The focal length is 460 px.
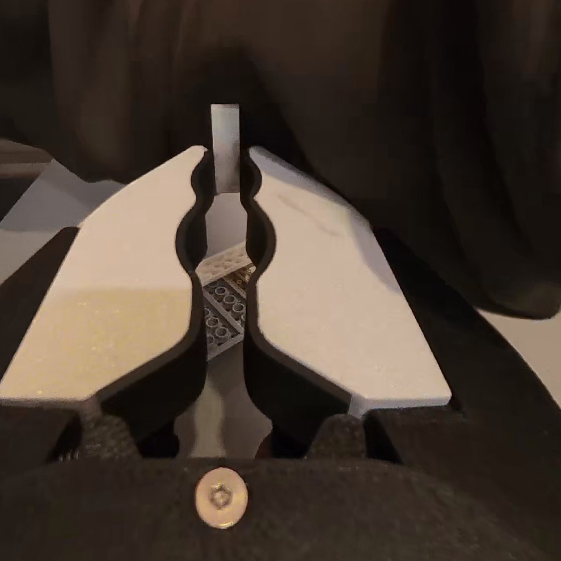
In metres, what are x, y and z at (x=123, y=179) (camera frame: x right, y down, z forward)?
(-0.077, -0.050, 0.210)

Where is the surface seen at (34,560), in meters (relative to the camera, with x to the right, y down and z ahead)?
(-0.025, 0.027, 0.050)

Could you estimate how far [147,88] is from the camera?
0.161 m

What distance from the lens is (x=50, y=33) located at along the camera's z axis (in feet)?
0.586

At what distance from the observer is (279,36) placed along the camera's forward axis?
0.101 metres

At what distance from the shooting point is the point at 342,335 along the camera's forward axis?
0.255 feet

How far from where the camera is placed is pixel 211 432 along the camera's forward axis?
0.677ft

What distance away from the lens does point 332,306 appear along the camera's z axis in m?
0.082

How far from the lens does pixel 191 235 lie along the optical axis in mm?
98

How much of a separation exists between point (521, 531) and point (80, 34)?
20.1 centimetres

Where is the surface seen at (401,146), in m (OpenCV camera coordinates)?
(0.023, -0.027, 0.088)

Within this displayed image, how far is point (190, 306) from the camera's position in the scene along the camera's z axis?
3.12 inches

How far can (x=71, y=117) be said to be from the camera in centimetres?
20.7
